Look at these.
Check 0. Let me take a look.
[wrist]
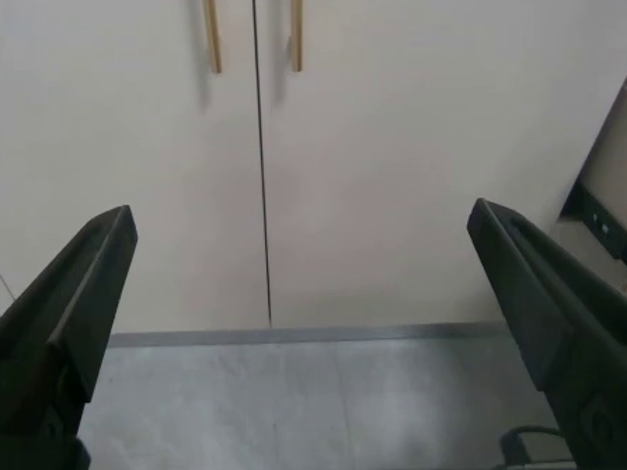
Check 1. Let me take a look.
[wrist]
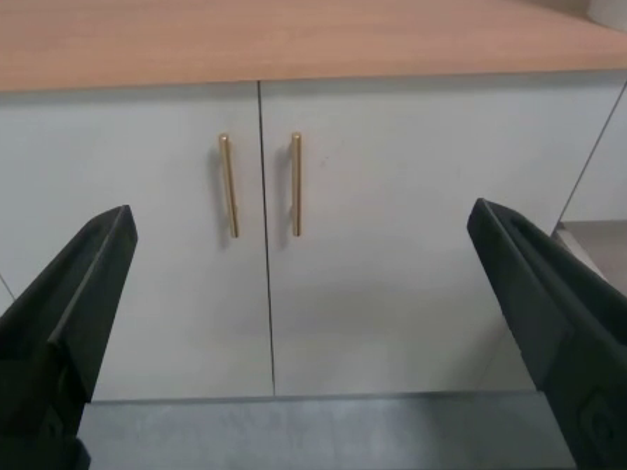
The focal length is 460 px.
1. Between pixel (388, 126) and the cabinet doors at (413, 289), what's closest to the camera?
pixel (388, 126)
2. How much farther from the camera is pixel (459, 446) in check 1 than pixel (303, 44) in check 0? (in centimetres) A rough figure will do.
48 cm
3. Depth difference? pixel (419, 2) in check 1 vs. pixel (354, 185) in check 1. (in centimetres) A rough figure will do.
13 cm
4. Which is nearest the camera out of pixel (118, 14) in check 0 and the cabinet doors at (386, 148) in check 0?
pixel (118, 14) in check 0
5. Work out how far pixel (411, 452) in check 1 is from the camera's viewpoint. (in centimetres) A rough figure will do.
93 cm
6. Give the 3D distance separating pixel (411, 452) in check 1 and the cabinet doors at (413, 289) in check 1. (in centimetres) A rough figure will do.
42 cm
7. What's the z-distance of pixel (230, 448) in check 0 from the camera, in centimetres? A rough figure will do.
70 cm
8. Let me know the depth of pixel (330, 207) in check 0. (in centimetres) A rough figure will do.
60 cm
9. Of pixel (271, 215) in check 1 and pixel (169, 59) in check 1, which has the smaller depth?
pixel (169, 59) in check 1
